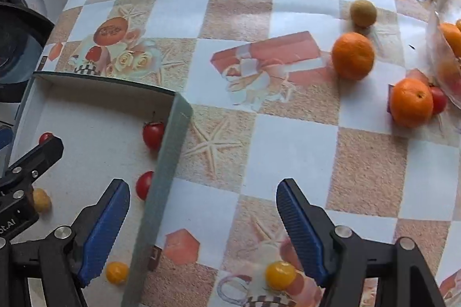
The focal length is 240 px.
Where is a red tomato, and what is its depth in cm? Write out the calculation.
Location: (153, 130)
Edge pixels: (150, 148), (155, 122)
Size in the image = √((155 - 150)² + (148 - 122)²) = 26 px
Physical size ≈ 2.2 cm
Depth = focal length · physical size / size in the image = 240 · 2.2 / 26 = 20.3 cm
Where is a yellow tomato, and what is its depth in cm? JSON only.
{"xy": [279, 272], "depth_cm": 13.8}
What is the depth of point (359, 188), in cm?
15.0
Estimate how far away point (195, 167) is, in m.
0.193
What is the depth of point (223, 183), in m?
0.183
